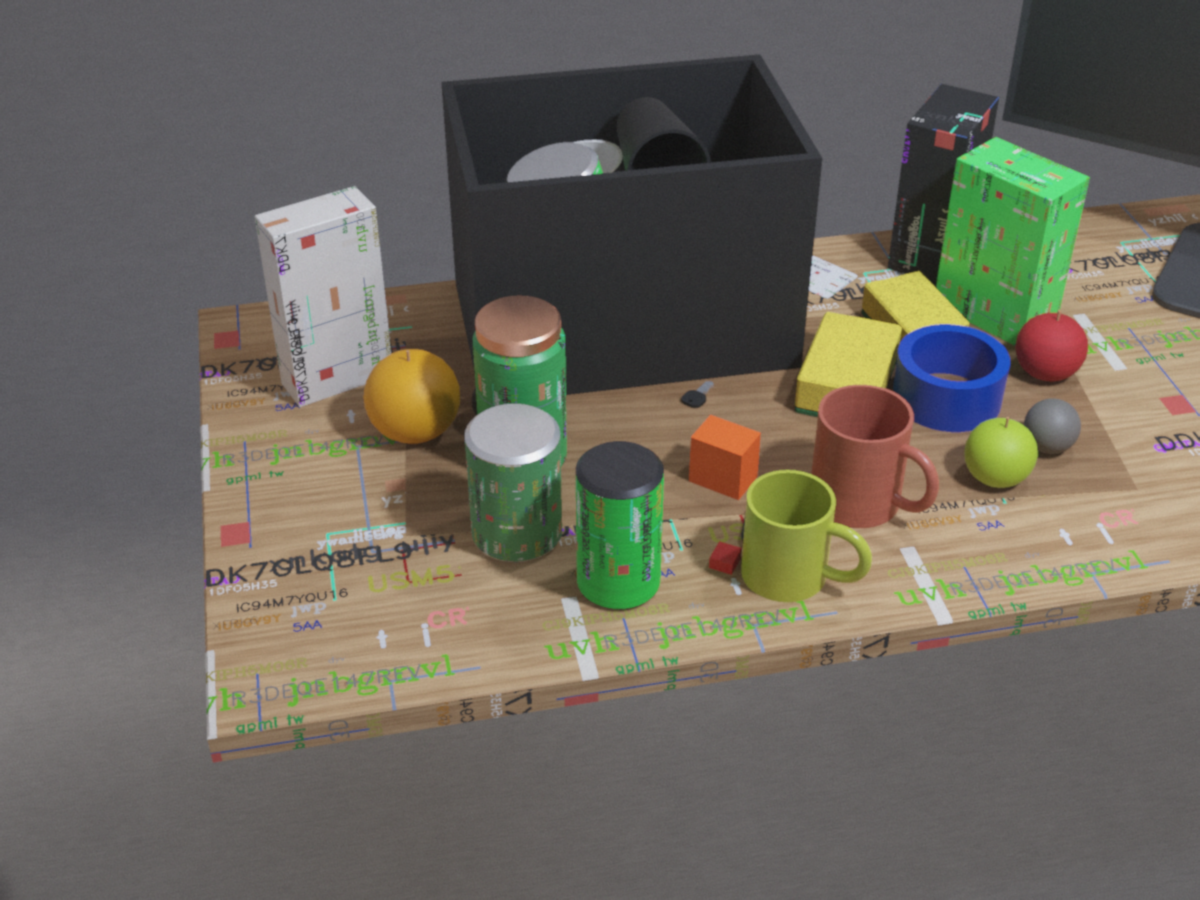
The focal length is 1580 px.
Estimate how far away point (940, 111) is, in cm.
151.1
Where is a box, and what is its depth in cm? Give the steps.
Pixel: (933, 173)
Edges: (908, 273), (961, 88)
Apparent size = √((961 - 908)² + (273 - 88)²) = 192 px
True size ≈ 18.6 cm
Depth = focal length · true size / apparent size = 1580 · 18.6 / 192 = 153.1 cm
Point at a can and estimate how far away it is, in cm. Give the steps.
Pixel: (619, 524)
Edges: (619, 441), (619, 608)
Apparent size = 608 - 441 = 167 px
True size ≈ 13.2 cm
Depth = focal length · true size / apparent size = 1580 · 13.2 / 167 = 124.9 cm
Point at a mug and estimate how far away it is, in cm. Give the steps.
Pixel: (794, 550)
Edges: (774, 471), (816, 592)
Apparent size = √((816 - 774)² + (592 - 471)²) = 128 px
True size ≈ 10.0 cm
Depth = focal length · true size / apparent size = 1580 · 10.0 / 128 = 123.4 cm
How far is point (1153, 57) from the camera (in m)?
1.489
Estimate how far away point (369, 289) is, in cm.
139.3
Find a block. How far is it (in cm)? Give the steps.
Pixel: (724, 457)
Edges: (712, 489), (736, 424)
Apparent size = √((736 - 712)² + (489 - 424)²) = 69 px
True size ≈ 5.9 cm
Depth = focal length · true size / apparent size = 1580 · 5.9 / 69 = 135.1 cm
